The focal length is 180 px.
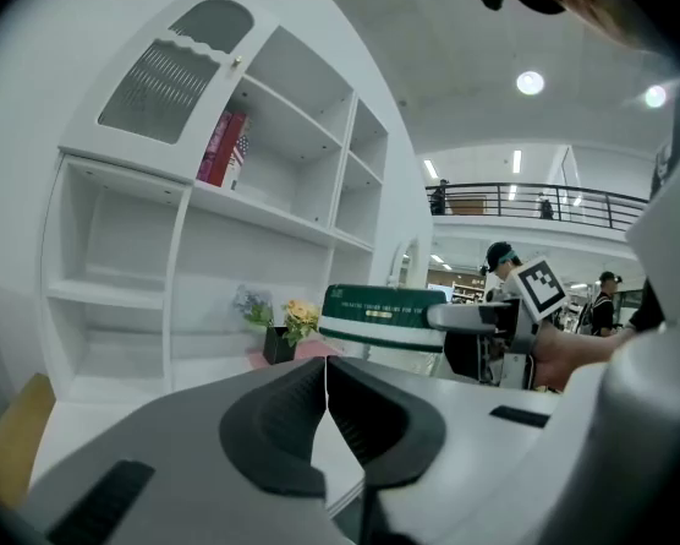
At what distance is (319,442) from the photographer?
1.088ft

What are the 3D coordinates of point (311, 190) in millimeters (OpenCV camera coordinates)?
(-107, -313, 661)

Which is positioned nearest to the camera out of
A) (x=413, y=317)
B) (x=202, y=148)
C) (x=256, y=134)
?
(x=413, y=317)

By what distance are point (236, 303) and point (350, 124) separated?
76.9cm

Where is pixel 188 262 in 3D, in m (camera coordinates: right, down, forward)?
(-0.484, -0.031, 0.485)

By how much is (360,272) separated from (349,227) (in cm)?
23.4

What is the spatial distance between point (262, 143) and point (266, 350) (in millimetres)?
790

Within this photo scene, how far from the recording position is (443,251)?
5149 millimetres

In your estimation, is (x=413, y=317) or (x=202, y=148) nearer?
(x=413, y=317)

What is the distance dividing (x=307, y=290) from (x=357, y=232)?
1.216 feet

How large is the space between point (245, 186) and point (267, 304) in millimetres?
434

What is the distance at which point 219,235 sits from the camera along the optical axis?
0.549m

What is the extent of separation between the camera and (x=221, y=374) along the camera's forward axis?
1.549 ft

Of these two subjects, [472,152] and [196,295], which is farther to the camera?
[472,152]

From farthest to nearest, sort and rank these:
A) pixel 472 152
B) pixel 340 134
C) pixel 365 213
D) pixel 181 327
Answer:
pixel 472 152
pixel 365 213
pixel 340 134
pixel 181 327

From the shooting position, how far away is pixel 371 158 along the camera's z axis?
844 mm

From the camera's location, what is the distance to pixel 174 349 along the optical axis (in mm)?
447

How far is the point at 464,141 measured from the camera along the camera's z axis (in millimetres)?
3478

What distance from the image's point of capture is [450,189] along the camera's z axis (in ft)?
14.202

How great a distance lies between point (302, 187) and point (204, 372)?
0.757 metres

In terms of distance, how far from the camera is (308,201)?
0.661m

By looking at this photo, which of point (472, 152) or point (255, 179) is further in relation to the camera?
point (472, 152)

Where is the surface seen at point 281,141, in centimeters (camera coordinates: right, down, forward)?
(-20.5, -48.1, 56.9)
